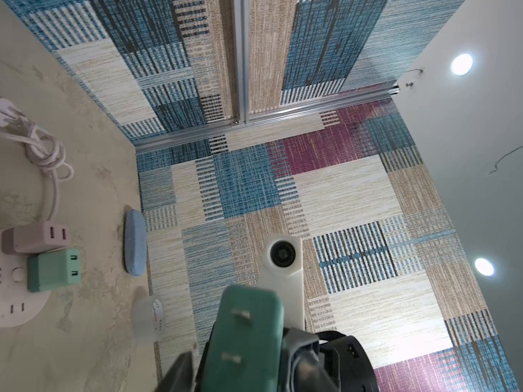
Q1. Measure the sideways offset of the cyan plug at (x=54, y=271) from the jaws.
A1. left: 8.8 inches

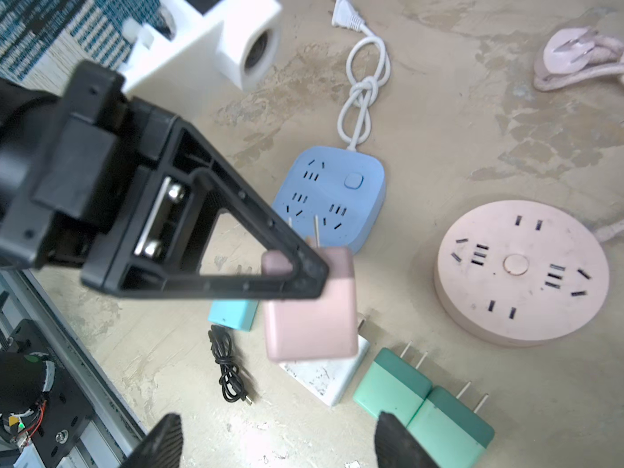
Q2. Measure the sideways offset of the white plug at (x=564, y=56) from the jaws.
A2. right: 9.8 inches

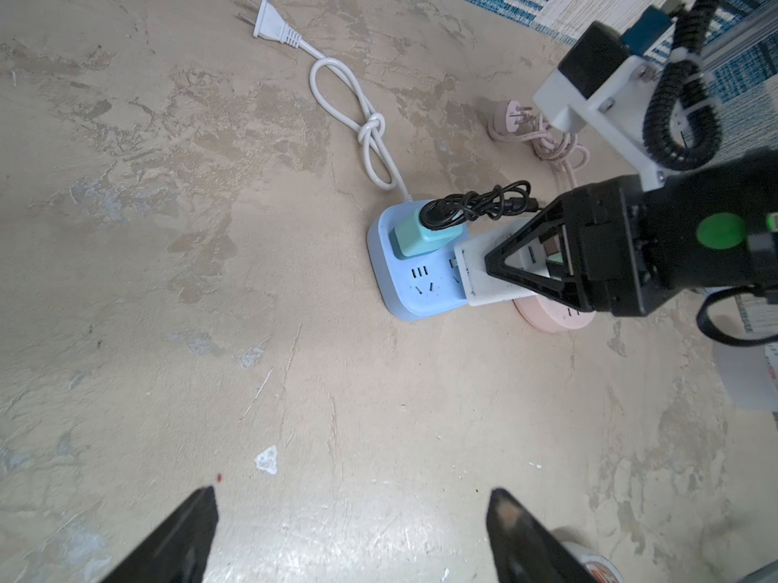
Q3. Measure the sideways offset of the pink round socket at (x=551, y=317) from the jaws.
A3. right: 8.0 inches

